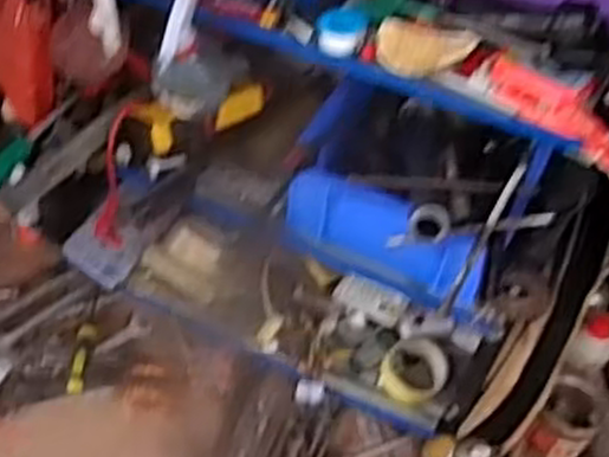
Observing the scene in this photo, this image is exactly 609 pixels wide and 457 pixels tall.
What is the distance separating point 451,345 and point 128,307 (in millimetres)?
475

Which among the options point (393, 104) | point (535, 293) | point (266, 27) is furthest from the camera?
point (393, 104)

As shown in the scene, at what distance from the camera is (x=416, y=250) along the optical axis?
106.6cm

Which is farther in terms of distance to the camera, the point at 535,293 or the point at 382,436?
the point at 382,436

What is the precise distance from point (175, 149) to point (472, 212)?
37.7 cm

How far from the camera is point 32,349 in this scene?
1321mm

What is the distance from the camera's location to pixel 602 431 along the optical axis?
1.224 meters

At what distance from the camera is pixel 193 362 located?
1.306 metres

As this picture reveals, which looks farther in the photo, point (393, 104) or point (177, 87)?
point (393, 104)

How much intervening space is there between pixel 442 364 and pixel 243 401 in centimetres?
28.6

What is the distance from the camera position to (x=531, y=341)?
109.8 centimetres

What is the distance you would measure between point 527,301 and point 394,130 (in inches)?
10.99

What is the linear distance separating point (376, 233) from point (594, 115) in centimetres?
28.5

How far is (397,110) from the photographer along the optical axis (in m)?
1.190

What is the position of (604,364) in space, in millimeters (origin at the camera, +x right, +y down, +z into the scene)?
(405, 183, 1284)

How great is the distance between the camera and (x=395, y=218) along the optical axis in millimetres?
1030

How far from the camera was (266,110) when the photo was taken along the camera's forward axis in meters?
1.192

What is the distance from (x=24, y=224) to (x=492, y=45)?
822 mm

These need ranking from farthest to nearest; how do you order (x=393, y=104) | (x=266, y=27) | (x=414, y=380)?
(x=414, y=380), (x=393, y=104), (x=266, y=27)

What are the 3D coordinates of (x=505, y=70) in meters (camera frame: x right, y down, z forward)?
(0.185, -0.146, 0.870)

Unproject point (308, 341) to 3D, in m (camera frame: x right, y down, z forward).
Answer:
(0.005, 0.160, 1.317)

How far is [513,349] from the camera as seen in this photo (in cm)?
112.9

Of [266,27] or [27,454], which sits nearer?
[266,27]
